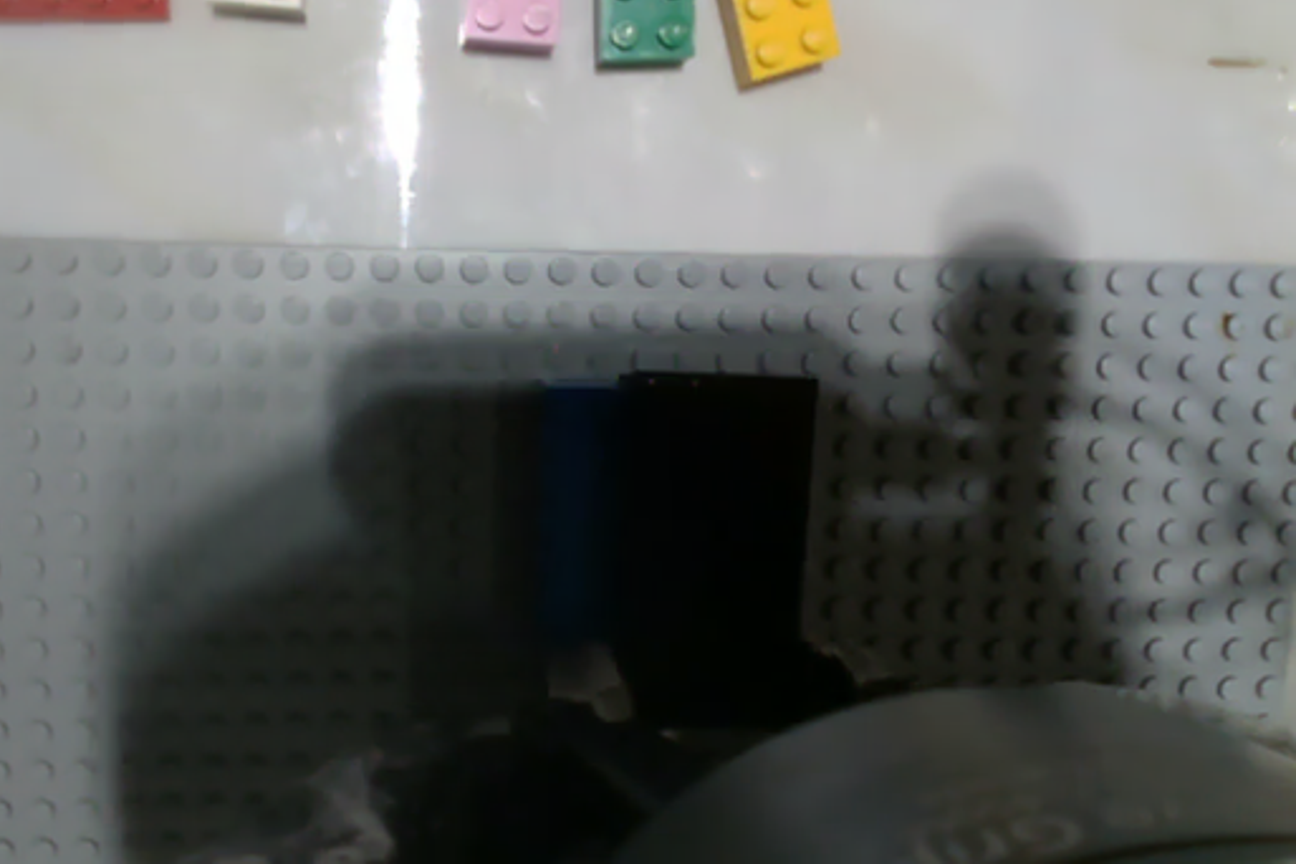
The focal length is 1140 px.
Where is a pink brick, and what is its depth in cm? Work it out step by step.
Pixel: (524, 8)
Edge pixels: (466, 0), (560, 4)
Size in pixels = √((560 - 466)² + (4 - 0)²) = 94 px
Physical size ≈ 1.6 cm
Depth = focal length · physical size / size in pixels = 1140 · 1.6 / 94 = 19.4 cm
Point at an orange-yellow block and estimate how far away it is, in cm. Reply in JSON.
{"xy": [771, 39], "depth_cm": 19.6}
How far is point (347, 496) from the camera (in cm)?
21.1
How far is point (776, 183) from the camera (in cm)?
20.8
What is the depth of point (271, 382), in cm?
20.7
